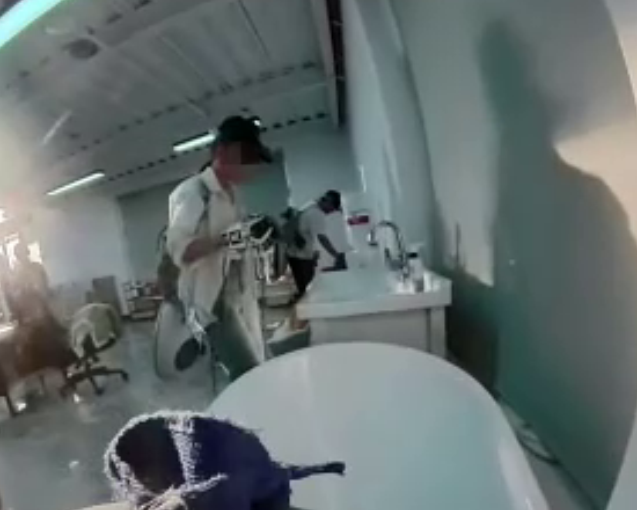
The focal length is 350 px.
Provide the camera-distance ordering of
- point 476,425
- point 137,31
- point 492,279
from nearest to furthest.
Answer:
point 476,425, point 492,279, point 137,31

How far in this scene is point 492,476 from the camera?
2.097ft

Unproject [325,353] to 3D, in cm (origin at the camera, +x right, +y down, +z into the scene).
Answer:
(2.9, 29.8, 106.4)

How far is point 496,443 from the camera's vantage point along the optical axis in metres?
0.673

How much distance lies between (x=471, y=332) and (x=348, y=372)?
661mm

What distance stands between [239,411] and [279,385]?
0.491ft

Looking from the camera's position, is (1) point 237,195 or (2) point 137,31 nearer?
(1) point 237,195

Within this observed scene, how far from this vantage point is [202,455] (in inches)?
3.29

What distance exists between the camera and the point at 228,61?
332.1 cm

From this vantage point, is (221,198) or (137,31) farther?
(137,31)

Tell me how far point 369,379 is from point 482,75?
3.217 feet

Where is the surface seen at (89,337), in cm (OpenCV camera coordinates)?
(-188.9, 63.6, 242.0)

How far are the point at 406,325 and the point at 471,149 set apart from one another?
0.665 meters

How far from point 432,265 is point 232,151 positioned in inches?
46.36

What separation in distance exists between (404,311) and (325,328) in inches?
10.66

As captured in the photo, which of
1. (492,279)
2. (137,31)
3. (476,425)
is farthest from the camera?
(137,31)

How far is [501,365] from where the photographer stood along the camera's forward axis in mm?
1121

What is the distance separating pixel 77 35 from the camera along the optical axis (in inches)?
71.93

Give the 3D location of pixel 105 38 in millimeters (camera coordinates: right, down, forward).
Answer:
(-1427, -1721, 2180)

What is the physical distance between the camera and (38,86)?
224.9 centimetres

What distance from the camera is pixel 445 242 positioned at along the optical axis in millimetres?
1713

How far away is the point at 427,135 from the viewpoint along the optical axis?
5.969ft

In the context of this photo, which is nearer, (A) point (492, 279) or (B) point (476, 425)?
(B) point (476, 425)
